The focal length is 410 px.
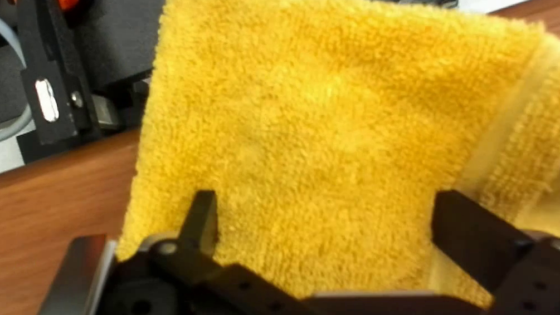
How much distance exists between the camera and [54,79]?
0.18m

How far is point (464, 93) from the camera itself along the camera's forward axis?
0.15 m

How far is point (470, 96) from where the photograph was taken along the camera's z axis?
14.8 centimetres

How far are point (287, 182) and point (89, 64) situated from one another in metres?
0.13

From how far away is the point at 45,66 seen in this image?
0.18 meters

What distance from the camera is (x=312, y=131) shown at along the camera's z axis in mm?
150

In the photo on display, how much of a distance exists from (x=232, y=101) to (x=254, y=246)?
0.06 m

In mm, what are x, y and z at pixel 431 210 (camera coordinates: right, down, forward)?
(56, 20, 157)

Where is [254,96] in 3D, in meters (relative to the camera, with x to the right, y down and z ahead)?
(-0.010, -0.023, 0.154)

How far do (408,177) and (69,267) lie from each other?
0.383ft

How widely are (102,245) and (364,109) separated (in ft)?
0.33

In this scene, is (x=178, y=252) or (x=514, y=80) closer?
(x=178, y=252)

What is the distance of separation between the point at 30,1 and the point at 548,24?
229 millimetres

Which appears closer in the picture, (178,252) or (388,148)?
(178,252)

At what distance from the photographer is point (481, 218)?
13.2cm

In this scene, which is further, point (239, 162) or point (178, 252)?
point (239, 162)

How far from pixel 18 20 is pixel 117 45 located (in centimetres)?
4.6

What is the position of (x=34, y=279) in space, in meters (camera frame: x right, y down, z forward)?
(-0.102, 0.051, 0.166)

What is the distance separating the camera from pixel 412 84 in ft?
0.49

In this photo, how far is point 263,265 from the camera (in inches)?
6.05

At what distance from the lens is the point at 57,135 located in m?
0.18
